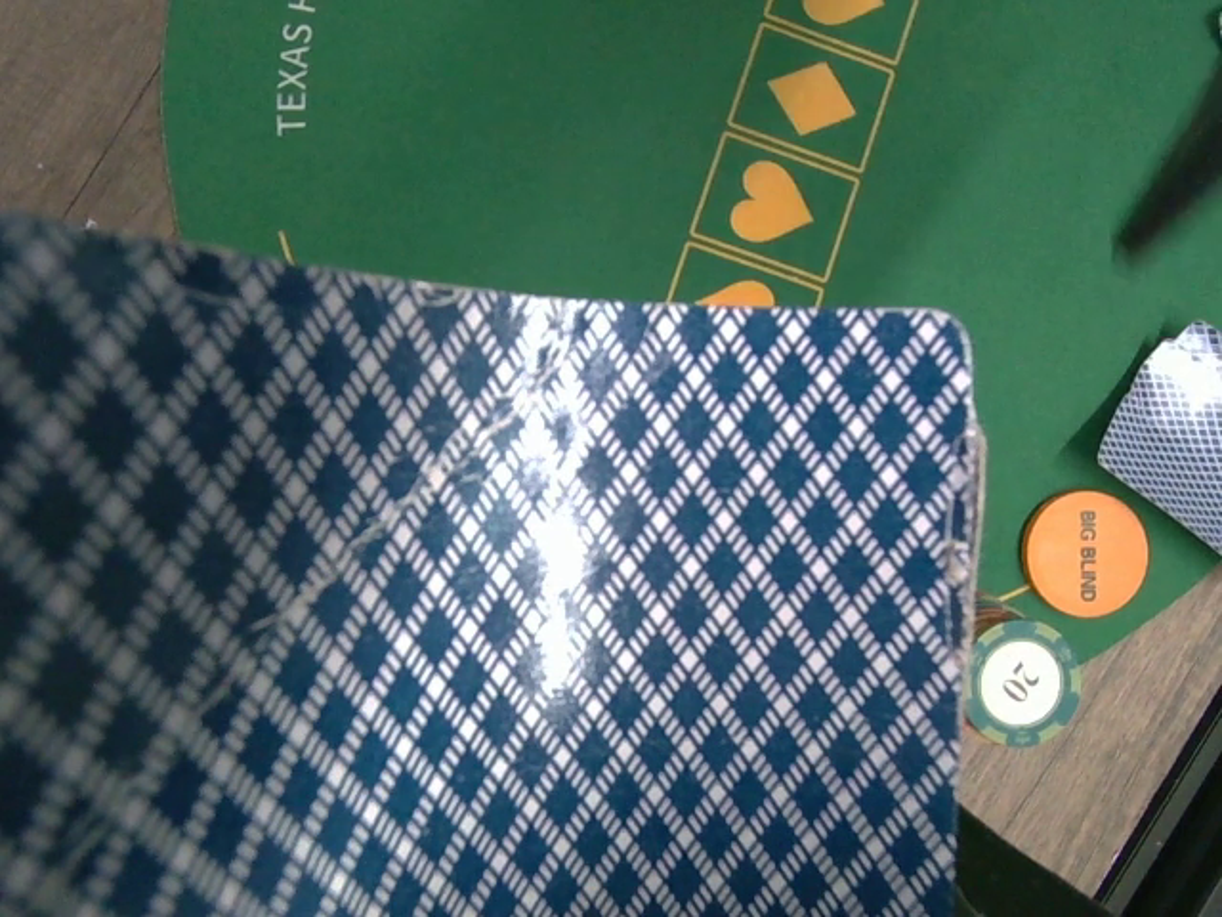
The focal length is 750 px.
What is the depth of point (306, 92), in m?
0.28
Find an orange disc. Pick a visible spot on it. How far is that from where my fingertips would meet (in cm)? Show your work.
Where the fingertips would meet: at (623, 738), depth: about 9.5 cm
Orange disc: at (1083, 543), depth: about 28.4 cm
Forward = object depth - fingertip depth = 28.4 - 9.5 = 18.9 cm
Right of the fingertips: about 17.8 cm
Down from the fingertips: about -0.5 cm
Distance = sqrt(forward^2 + right^2 + down^2) = sqrt(18.9^2 + 17.8^2 + (-0.5)^2) = 26.0 cm
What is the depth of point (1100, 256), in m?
0.29
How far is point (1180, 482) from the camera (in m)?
0.28
